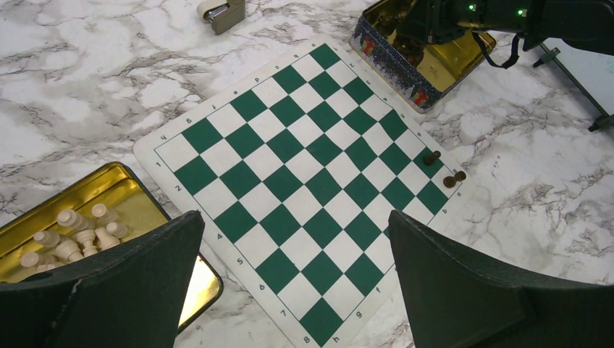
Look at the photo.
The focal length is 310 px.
Comparing distances from the fingertips to the dark brown pawn at pixel (450,180) and to the gold tin at pixel (111,186), the shorter one belongs to the gold tin.
The camera sees the board at pixel (290,157) at a depth of 405 mm.
Relative to the end effector, the board at pixel (290,157) falls on the left.
